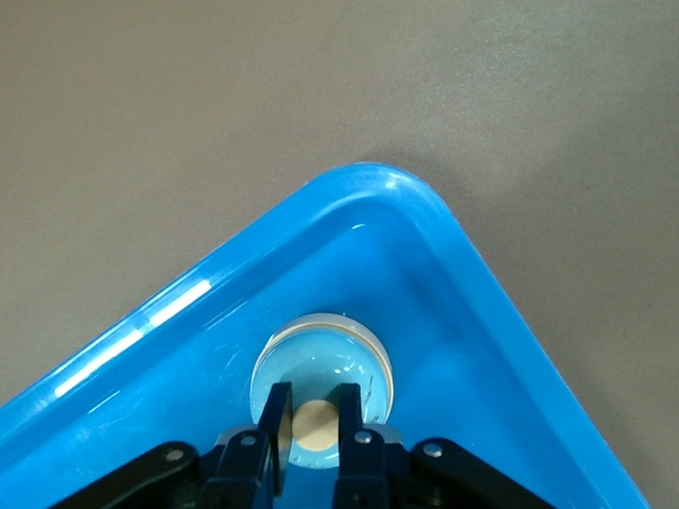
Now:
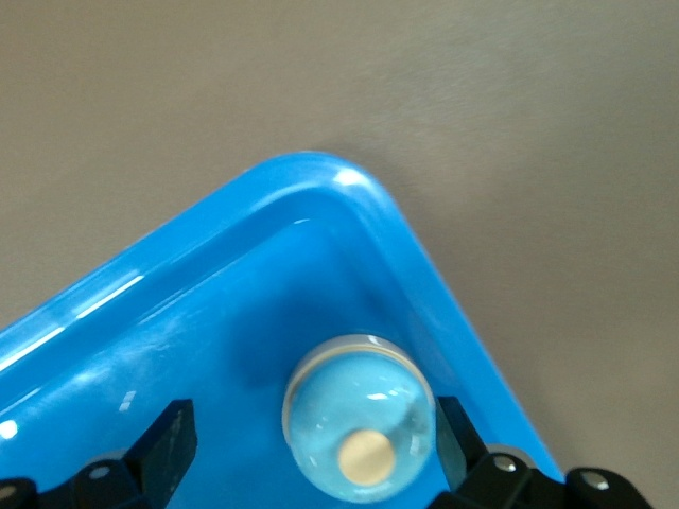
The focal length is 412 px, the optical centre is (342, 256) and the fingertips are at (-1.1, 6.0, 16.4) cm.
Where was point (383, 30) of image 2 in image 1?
[431, 35]
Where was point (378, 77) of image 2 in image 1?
[427, 83]
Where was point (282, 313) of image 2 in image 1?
[341, 311]
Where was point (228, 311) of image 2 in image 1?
[293, 310]
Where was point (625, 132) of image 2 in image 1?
out of view
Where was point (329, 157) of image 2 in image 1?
[382, 166]
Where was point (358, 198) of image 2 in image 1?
[410, 204]
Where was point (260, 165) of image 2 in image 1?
[318, 178]
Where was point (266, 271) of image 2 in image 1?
[326, 274]
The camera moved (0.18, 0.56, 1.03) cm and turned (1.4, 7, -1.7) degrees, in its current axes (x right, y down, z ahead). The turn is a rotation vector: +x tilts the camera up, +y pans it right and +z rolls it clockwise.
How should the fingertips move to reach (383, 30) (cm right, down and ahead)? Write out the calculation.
In image 1: (431, 35)
Lens distortion: small
With the camera's turn undone = (431, 35) rotated by (-1.4, -7, 1.7) degrees = (385, 54)
Parallax in y = 54 - 30 = 24 px
Pixels from centre = 54 - 256 = -202 px
Depth = (focal length * move down - pixels from centre * move ahead) / parallax = (412 * 0.56 - (-202) * 1.03) / 24 = (230.72 - (-208.06)) / 24 = 438.78 / 24 = 18.3 cm
Right of the camera = (x - centre x) * depth / focal length = (383 - 342) * 18.3 / 412 = 1.8 cm
Down from the camera = (y - centre y) * depth / focal length = (30 - 256) * 18.3 / 412 = -10.0 cm
From the fingertips = (right, down, depth) - fingertips = (1.8, -10.0, 18.3) - (-1.1, 6.0, 16.4) = (2.9, -16.0, 1.9) cm
Between the fingers? no
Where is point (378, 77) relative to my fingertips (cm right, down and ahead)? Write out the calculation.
In image 1: (427, 83)
Lens distortion: small
With the camera's turn undone = (427, 83) rotated by (-1.4, -7, 1.7) degrees = (380, 99)
Parallax in y = 99 - 77 = 22 px
Pixels from centre = 99 - 256 = -157 px
Depth = (focal length * move down - pixels from centre * move ahead) / parallax = (412 * 0.56 - (-157) * 1.03) / 22 = (230.72 - (-161.71)) / 22 = 392.43 / 22 = 17.8 cm
Right of the camera = (x - centre x) * depth / focal length = (378 - 342) * 17.8 / 412 = 1.6 cm
Down from the camera = (y - centre y) * depth / focal length = (77 - 256) * 17.8 / 412 = -7.7 cm
From the fingertips = (right, down, depth) - fingertips = (1.6, -7.7, 17.8) - (-1.1, 6.0, 16.4) = (2.7, -13.7, 1.4) cm
Between the fingers? no
